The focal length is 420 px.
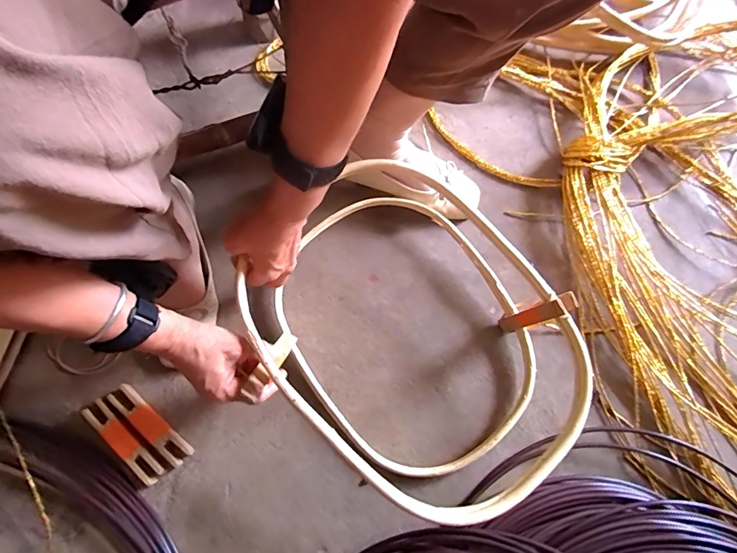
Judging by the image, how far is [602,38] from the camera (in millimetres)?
695

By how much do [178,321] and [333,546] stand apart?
314mm

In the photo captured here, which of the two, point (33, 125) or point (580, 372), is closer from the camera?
point (33, 125)

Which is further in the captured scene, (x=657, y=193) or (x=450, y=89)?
(x=657, y=193)

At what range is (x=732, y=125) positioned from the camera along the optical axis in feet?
2.038

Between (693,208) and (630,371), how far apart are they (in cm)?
29.2

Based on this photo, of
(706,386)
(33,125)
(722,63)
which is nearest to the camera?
(33,125)

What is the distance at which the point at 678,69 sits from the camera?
0.730 metres

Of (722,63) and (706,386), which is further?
(722,63)

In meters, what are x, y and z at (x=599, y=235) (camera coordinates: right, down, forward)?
(0.314, -0.056, 0.577)

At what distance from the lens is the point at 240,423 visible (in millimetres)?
520

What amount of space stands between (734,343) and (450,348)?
1.238ft

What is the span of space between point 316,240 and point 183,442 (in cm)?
30.6

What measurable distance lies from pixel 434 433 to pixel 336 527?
0.157 m

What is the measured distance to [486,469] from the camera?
52.1cm

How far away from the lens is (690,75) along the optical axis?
730mm

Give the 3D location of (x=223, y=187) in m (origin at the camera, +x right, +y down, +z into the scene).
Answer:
(-0.213, -0.131, 0.625)

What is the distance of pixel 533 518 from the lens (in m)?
0.464

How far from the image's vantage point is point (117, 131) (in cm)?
18.9

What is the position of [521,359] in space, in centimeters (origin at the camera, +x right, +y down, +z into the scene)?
(20.1, 10.9, 55.8)

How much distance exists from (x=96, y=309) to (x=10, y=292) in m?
0.063

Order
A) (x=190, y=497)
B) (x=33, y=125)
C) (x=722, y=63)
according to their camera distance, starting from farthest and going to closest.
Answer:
(x=722, y=63) > (x=190, y=497) > (x=33, y=125)

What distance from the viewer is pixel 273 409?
530 millimetres
